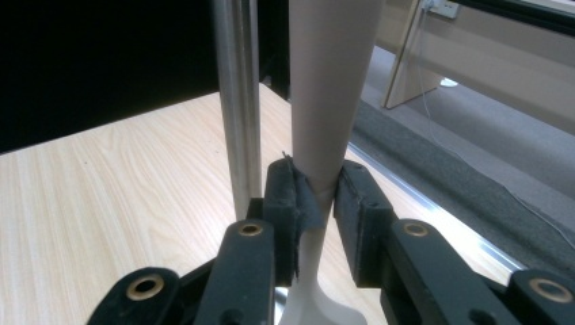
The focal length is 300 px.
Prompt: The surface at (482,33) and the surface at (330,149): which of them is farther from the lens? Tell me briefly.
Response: The surface at (482,33), it's more distant.

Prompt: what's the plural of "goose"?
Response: the plural of "goose" is "geese".

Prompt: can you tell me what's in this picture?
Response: a black two-fingered gripper is holding a pale utensil-like object upright over a light wood-grain table, with a shiny metal pole just behind it and a grey floor off to the right.

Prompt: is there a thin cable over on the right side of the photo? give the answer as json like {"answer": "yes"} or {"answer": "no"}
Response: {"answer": "yes"}

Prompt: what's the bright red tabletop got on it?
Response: the tabletop isn't red, it's light wood-coloured

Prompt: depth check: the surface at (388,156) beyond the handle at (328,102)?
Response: Yes.

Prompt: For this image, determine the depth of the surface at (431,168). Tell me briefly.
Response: Looks like 1615 mm.

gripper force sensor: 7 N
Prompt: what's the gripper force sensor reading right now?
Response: 7 N

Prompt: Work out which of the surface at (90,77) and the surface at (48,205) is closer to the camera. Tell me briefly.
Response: The surface at (48,205) is nearer the lens.

